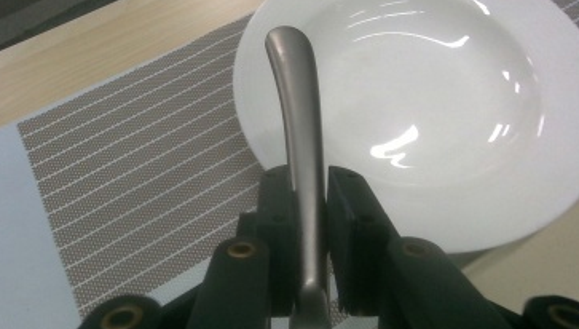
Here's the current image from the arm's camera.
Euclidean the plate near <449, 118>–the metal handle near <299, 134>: 15.9 cm
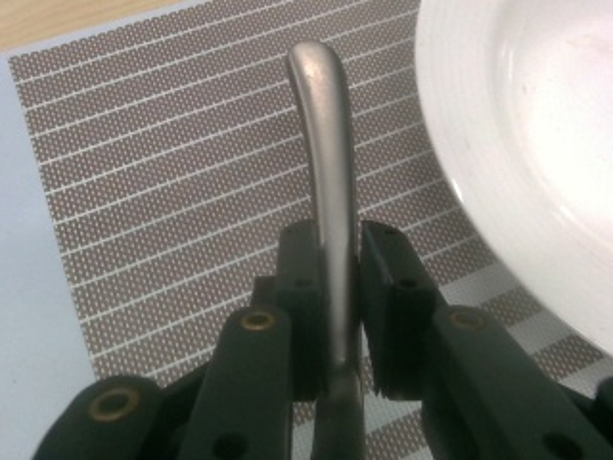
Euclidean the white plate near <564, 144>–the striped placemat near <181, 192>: 15.0 cm
